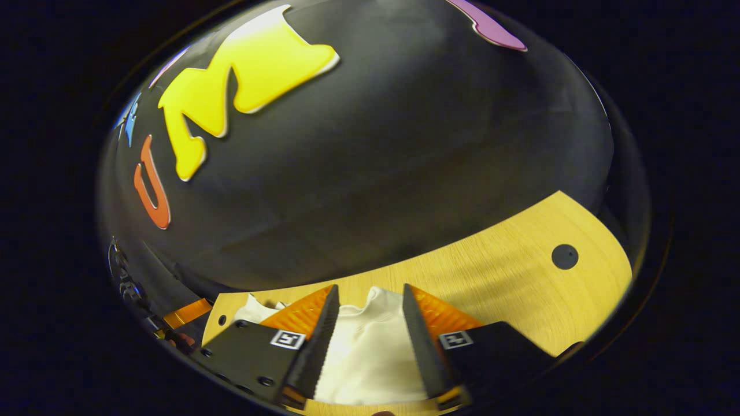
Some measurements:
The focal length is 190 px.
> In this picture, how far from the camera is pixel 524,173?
23.0 cm
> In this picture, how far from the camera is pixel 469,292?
21.2 cm
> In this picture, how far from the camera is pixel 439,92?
17.4 cm
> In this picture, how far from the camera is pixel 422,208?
27.1 cm
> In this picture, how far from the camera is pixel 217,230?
30.3 cm
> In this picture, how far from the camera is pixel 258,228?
29.4 cm
